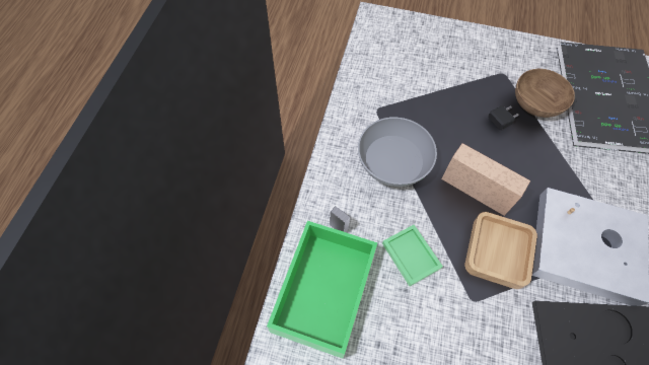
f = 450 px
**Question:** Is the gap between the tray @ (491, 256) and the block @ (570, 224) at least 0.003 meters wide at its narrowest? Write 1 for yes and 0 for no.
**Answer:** 1

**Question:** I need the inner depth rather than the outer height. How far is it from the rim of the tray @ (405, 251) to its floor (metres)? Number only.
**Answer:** 0.008

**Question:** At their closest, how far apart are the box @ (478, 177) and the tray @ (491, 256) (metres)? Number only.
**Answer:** 0.014

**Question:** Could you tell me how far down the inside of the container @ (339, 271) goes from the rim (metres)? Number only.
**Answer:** 0.043

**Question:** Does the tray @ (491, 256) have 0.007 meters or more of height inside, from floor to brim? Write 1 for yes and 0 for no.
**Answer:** 1

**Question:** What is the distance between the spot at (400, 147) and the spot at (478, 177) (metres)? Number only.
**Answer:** 0.146

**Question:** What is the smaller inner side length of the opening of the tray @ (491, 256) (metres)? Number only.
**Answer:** 0.079

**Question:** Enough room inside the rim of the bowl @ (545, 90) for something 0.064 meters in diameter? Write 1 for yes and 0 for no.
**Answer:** 1

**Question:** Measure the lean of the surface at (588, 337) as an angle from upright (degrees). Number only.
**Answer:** 90

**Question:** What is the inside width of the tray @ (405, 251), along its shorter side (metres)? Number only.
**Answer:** 0.047

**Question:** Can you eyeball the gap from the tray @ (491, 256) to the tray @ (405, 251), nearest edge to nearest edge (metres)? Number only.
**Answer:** 0.038

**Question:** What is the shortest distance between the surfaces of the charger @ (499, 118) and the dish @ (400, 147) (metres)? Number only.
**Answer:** 0.140

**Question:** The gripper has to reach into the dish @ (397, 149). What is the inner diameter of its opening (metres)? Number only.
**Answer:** 0.125

